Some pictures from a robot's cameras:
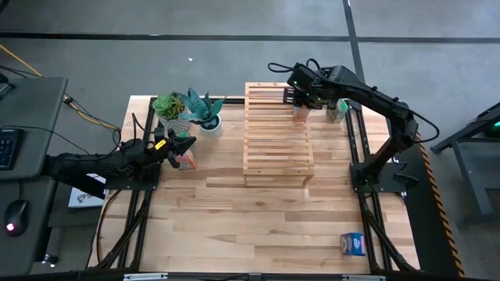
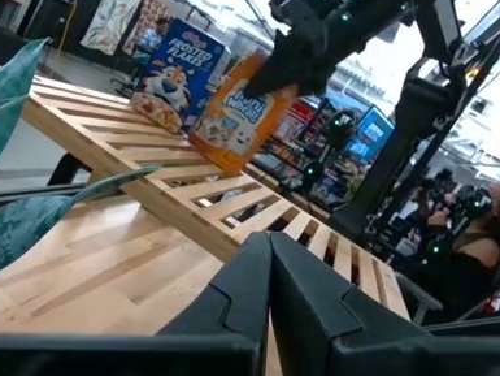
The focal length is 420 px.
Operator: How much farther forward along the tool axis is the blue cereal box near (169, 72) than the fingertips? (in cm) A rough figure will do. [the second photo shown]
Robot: 42 cm
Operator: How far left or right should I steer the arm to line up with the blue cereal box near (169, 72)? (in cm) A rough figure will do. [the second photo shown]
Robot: left 9 cm
